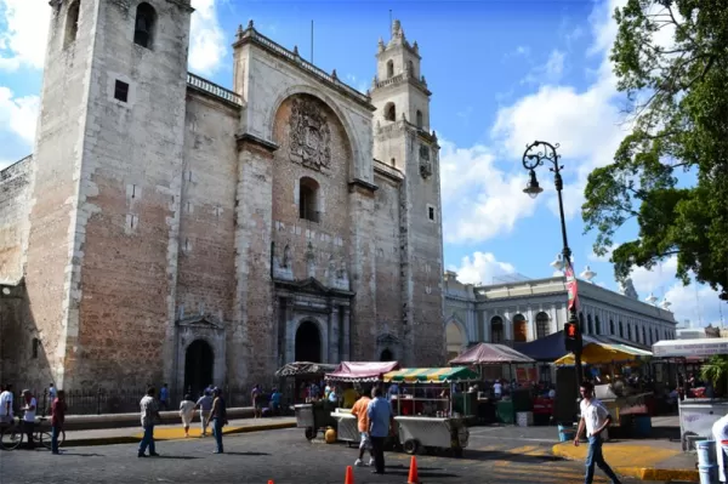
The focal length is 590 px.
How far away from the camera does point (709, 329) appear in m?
47.2

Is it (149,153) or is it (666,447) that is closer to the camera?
(666,447)

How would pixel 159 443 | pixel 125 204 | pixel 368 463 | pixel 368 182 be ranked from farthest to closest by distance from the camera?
pixel 368 182
pixel 125 204
pixel 159 443
pixel 368 463

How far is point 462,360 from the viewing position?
21.9 m

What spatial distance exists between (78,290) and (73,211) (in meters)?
2.68

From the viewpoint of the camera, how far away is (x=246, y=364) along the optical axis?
23938 millimetres

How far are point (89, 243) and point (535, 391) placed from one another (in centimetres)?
1759

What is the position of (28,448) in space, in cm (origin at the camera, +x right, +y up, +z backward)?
(-779, -479, -1379)

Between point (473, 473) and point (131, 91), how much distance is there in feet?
61.4

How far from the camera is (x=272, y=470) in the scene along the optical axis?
10438mm

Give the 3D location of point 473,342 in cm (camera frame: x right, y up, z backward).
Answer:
(884, -811, -4781)

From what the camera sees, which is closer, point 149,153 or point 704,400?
point 704,400

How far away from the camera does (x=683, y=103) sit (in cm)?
1389

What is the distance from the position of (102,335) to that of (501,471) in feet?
47.8

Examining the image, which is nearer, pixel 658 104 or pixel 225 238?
pixel 658 104

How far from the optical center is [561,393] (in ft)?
58.4

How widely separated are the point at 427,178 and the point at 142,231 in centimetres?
2097

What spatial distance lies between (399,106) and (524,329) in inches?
817

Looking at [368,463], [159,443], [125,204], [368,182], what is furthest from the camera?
[368,182]

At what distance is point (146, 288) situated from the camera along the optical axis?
21.2 meters

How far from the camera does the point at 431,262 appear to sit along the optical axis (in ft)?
122

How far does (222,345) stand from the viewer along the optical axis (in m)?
23.8

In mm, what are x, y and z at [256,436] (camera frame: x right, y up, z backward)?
(-3061, -5534, -16922)
